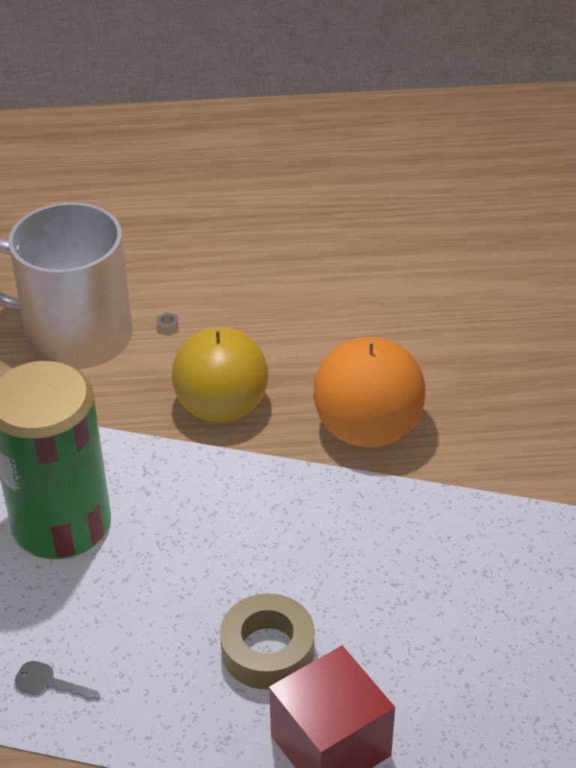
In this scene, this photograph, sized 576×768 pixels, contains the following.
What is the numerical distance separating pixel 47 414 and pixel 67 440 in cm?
2.0

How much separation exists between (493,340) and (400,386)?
5.93 inches

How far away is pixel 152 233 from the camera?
1.18 meters

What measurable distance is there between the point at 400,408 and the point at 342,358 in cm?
5.2

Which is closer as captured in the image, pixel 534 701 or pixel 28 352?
pixel 534 701

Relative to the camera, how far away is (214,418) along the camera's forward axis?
99.4cm

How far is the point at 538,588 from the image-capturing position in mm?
908

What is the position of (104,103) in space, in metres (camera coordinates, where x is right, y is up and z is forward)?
(-0.387, 0.592, 3.009)

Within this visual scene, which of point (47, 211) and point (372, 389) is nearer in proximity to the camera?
point (372, 389)

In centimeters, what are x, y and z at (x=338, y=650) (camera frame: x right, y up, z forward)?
(2.9, -15.2, 81.4)

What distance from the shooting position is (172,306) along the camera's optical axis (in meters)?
1.11

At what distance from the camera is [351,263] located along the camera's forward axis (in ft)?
3.76

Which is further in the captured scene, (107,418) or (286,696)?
(107,418)

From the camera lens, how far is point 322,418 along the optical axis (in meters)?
0.98

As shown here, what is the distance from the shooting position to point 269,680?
0.85 meters

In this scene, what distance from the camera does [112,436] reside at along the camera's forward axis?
1.01 metres

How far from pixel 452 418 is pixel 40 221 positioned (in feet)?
1.10
